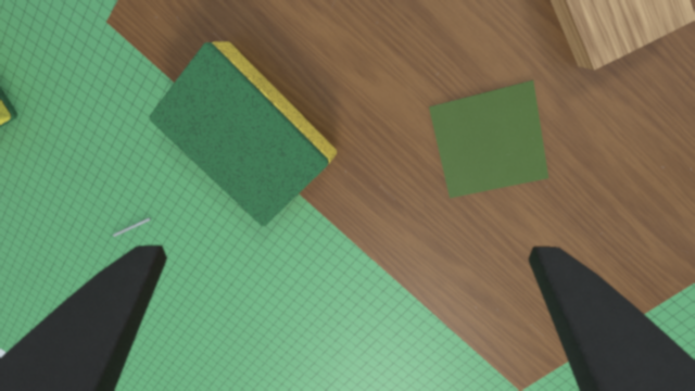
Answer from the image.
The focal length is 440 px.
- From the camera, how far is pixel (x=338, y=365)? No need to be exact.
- 39cm
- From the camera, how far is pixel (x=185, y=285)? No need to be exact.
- 39cm
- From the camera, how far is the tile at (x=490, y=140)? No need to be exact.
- 30cm
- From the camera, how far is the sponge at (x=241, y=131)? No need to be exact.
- 30cm
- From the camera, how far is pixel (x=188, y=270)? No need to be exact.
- 39cm
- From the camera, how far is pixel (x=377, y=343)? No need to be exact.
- 38cm
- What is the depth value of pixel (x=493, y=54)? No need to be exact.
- 28cm
